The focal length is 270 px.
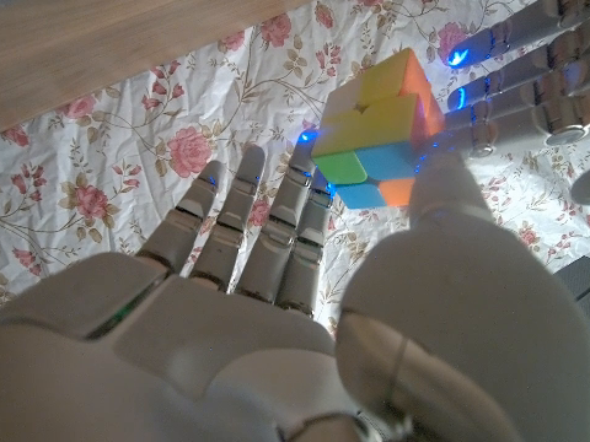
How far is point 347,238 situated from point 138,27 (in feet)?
1.650

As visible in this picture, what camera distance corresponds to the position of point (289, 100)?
0.543m

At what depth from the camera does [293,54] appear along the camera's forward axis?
537 millimetres

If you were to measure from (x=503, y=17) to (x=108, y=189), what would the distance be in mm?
911

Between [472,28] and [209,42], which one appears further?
[472,28]

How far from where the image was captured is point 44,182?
444 millimetres

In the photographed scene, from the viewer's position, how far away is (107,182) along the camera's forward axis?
47.3 cm

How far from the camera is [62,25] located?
268mm

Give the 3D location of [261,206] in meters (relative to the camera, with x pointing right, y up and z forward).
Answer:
(-0.072, 0.026, 0.566)

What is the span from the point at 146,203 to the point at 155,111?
0.155 meters

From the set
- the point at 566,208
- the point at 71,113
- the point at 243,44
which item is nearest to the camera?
the point at 71,113

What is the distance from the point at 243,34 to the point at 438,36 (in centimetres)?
39.7

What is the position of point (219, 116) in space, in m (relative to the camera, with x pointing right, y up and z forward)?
(-0.146, 0.184, 0.521)

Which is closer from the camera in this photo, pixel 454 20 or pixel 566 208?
pixel 454 20

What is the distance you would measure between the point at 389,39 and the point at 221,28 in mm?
332

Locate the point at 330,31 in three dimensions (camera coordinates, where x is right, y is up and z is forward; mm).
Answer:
(65, 339, 551)

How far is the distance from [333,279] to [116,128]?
52.1 cm

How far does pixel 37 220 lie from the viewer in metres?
0.449

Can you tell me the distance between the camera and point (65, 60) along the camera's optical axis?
32.4cm

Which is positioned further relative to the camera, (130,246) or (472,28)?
(472,28)

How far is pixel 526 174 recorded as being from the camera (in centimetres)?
69.9

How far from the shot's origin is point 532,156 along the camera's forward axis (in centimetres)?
69.6

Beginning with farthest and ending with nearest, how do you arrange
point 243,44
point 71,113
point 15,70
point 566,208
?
point 566,208 → point 243,44 → point 71,113 → point 15,70
